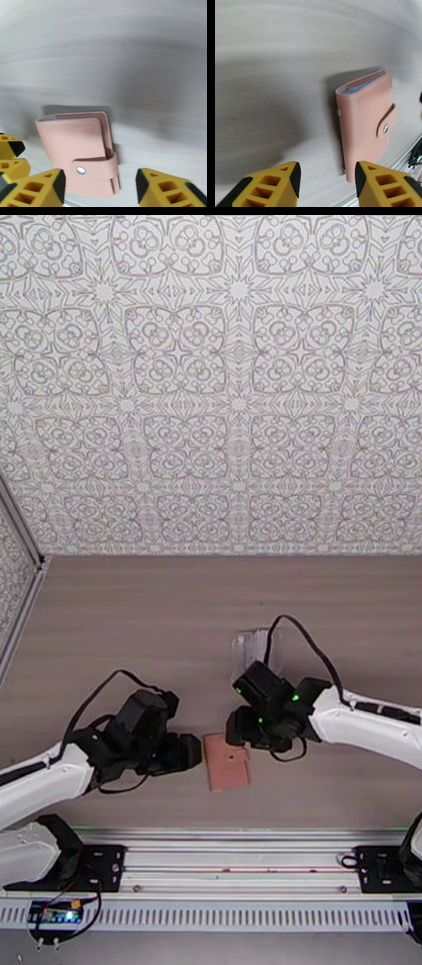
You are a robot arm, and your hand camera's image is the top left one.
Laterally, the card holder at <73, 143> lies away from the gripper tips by 3.0 cm to the left.
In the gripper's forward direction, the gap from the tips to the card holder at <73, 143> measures 4.0 cm.
